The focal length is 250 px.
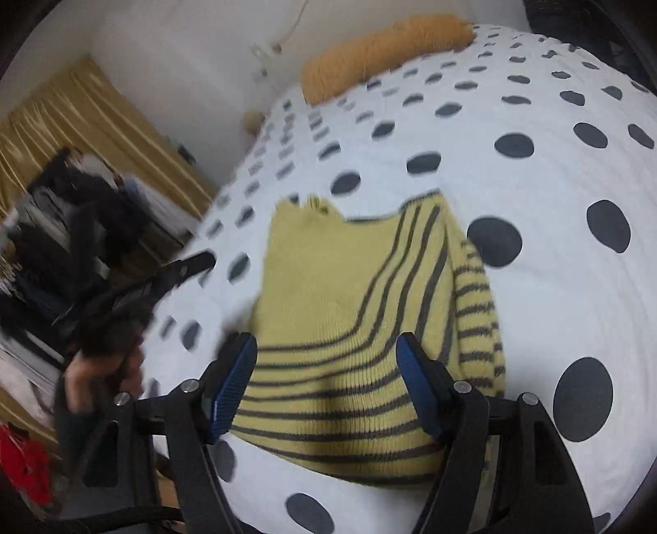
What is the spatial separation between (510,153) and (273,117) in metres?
1.310

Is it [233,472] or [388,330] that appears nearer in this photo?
[388,330]

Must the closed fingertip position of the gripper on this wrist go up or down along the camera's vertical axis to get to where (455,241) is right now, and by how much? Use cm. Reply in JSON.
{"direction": "up", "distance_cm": 5.9}

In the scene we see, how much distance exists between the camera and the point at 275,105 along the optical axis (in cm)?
123.7

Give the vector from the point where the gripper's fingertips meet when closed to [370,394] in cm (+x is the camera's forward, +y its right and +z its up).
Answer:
(1.1, 2.8, -4.1)

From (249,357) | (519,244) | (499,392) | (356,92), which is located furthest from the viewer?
(356,92)

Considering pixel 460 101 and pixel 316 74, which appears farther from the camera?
pixel 316 74

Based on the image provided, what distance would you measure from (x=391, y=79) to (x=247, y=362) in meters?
0.939

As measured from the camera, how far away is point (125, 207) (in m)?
1.010

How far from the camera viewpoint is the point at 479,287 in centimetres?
15.3

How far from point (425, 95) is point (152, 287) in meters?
0.632

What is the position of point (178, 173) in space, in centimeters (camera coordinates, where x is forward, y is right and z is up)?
(165.9, -116.3, 78.1)

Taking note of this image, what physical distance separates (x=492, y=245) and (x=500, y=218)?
0.115 ft

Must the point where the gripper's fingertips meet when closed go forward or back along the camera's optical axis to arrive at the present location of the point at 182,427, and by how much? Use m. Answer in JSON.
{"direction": "back", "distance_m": 0.077}

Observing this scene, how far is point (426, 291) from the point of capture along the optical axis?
0.152 m

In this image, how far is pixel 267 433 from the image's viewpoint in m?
0.162

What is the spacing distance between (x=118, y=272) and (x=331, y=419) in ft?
5.852

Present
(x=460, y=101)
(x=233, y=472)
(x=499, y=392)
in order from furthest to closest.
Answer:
(x=460, y=101)
(x=233, y=472)
(x=499, y=392)

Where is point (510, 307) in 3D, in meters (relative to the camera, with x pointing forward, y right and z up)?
(0.156, 0.148, -0.029)

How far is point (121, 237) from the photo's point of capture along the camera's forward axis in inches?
40.08

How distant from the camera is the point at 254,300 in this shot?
1.197 ft

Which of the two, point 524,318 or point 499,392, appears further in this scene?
point 524,318

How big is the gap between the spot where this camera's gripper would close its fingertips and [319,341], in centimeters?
5.9

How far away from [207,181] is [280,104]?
1.020 m

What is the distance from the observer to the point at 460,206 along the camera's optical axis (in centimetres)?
23.7

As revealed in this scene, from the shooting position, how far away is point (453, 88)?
39.6 centimetres

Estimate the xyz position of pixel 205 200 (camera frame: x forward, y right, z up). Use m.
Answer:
(1.846, -0.971, 0.575)
